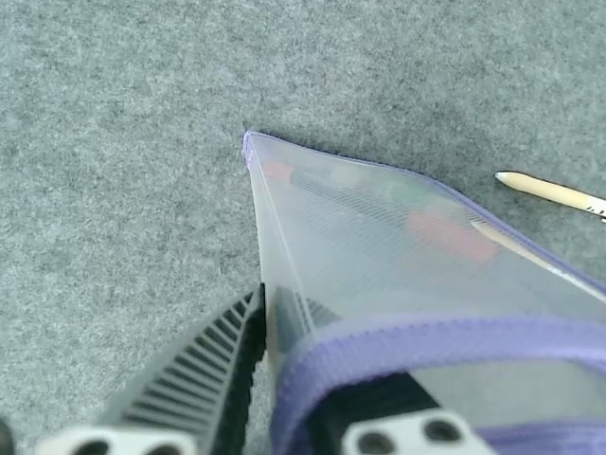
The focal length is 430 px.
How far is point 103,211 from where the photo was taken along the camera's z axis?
0.27 m

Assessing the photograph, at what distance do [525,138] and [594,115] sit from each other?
0.06 m

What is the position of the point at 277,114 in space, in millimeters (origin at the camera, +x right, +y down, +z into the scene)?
(-16, -75, 282)

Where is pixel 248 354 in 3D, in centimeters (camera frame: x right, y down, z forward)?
(-1.3, 3.2, 10.9)

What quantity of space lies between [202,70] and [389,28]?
13.0cm

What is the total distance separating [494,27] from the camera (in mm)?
302

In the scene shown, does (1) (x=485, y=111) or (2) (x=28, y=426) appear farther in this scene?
(1) (x=485, y=111)

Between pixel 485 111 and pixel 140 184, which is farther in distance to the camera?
pixel 485 111

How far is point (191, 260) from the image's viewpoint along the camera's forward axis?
0.27 meters

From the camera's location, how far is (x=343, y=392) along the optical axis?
85mm

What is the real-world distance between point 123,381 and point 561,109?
0.35 meters

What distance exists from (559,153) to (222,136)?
23.5 centimetres

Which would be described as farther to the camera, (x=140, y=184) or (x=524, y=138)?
(x=524, y=138)

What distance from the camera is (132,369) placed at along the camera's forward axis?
266 millimetres

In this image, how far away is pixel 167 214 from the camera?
272 mm

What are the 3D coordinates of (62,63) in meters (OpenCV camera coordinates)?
(-0.150, -0.103, 0.268)

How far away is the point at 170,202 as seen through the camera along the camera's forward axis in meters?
0.27

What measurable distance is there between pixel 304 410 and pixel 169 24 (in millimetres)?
268

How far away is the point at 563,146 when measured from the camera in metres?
0.30

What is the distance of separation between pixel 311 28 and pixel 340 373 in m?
0.26

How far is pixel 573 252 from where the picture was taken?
0.30m
